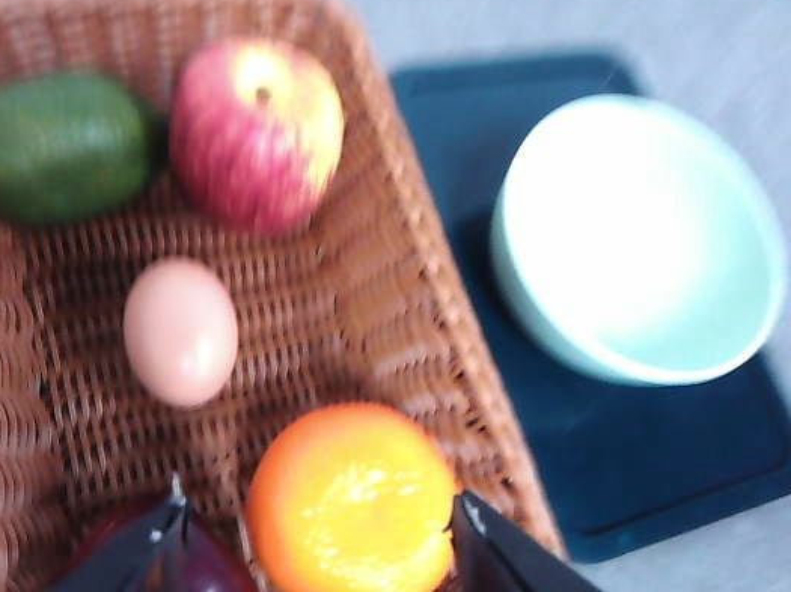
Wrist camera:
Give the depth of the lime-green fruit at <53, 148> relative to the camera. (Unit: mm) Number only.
253
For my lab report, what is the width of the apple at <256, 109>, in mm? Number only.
67
